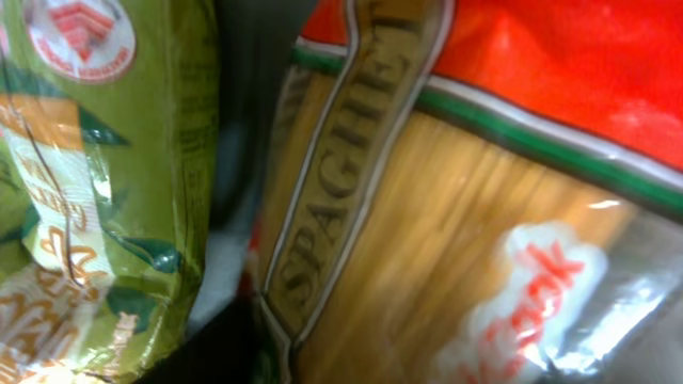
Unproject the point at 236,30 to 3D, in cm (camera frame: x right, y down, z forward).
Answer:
(-2.7, -4.2, 8.8)

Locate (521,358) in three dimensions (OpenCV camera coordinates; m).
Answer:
(0.024, 0.022, 0.045)

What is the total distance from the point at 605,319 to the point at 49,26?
3.49 inches

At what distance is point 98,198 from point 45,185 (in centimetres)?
1.2

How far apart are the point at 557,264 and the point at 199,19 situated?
73 millimetres

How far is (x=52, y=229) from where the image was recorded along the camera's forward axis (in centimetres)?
7.3

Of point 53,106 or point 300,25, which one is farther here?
point 300,25

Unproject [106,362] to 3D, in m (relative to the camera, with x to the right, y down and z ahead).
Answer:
(-0.052, 0.037, 0.075)

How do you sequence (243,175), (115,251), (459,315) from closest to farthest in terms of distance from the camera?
(459,315)
(115,251)
(243,175)

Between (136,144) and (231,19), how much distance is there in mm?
44

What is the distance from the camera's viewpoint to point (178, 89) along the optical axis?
0.064 m

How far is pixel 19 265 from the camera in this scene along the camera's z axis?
8.0 centimetres

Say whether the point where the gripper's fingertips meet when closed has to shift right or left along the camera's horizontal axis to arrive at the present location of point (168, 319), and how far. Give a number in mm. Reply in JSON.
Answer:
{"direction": "left", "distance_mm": 40}

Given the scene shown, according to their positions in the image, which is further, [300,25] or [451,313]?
[300,25]

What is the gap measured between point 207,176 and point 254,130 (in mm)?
22

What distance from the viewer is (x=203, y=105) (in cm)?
7.3

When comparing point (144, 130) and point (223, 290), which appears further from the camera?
point (223, 290)

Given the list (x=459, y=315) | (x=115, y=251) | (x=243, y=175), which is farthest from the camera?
(x=243, y=175)

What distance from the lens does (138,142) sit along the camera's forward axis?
62mm

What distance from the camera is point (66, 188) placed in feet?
0.213

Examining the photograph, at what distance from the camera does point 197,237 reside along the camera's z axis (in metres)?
0.079

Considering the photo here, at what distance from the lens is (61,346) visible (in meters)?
0.074

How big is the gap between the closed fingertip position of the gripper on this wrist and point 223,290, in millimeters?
41

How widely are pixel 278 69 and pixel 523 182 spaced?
6.8 cm

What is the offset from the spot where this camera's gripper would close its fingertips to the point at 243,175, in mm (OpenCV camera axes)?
(-27, -39, 4)

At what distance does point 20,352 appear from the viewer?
0.073 meters
